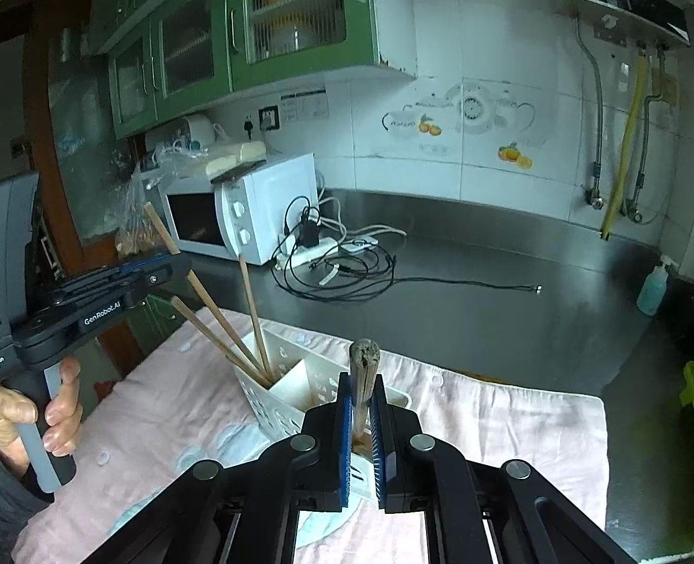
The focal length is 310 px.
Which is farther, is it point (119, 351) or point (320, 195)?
point (119, 351)

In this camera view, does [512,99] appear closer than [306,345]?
No

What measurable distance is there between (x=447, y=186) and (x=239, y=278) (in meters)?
0.63

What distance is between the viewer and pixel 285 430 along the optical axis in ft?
0.98

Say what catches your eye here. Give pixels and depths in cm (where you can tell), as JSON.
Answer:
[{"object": "pink cloth", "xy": [509, 426], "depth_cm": 34.5}, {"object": "steel counter", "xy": [484, 323], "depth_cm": 56.1}, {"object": "soap bottle", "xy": [654, 290]}]

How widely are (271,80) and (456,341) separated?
663 mm

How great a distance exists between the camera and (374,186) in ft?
3.10

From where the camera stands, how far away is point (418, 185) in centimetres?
88.1

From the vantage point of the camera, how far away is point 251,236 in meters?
0.76

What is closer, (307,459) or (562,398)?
(307,459)

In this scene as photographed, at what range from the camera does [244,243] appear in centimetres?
77.9

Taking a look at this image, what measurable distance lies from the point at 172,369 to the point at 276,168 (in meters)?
0.55

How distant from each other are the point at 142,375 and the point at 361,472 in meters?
0.46

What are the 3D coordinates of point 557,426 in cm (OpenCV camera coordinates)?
(29.3, 19.6, 32.5)

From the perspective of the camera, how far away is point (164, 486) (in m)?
0.29

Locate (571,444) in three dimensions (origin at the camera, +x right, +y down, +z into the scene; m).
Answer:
(0.303, 0.213, 0.295)

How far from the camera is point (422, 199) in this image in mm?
882

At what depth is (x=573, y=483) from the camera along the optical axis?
0.817ft
